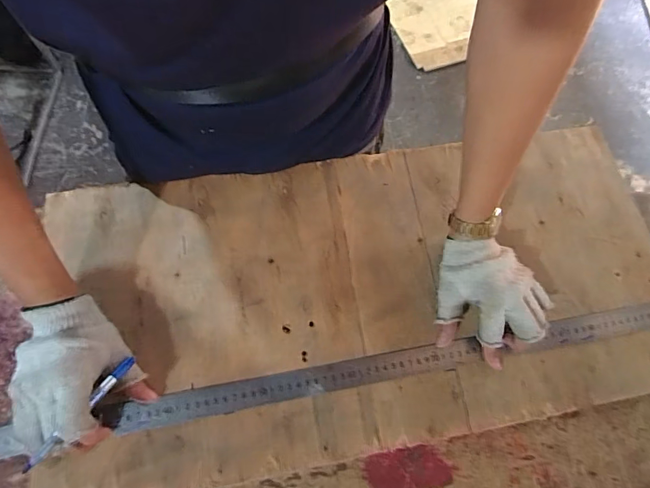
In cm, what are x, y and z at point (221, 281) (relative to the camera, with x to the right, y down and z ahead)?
(-11.9, 4.4, 47.8)

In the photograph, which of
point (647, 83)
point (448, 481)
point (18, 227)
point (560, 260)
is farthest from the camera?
point (647, 83)

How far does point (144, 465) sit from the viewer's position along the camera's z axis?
0.41 m

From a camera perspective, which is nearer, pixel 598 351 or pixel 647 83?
pixel 598 351

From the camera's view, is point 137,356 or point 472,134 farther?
point 137,356

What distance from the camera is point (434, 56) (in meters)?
1.60

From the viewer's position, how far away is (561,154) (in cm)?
55.4

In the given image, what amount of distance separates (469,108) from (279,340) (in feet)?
1.01

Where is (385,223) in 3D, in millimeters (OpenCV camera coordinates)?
(78, -25, 511)

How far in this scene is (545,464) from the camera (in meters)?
0.41

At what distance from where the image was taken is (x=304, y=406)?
427 millimetres

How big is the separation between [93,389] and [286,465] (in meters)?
0.20

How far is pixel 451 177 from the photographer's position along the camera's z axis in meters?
0.54

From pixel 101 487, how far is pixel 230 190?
343mm

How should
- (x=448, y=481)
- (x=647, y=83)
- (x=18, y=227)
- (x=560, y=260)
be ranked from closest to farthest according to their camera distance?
(x=18, y=227) → (x=448, y=481) → (x=560, y=260) → (x=647, y=83)

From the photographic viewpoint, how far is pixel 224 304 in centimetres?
46.8

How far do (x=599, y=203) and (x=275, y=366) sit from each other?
18.29 inches

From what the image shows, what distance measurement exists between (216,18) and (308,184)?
29.8 centimetres

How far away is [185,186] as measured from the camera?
0.53 meters

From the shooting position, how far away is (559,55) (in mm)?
301

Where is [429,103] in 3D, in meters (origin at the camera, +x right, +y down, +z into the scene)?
(0.387, -0.516, 1.498)

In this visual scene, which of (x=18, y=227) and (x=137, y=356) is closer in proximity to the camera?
(x=18, y=227)

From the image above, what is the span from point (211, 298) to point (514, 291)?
1.104 ft
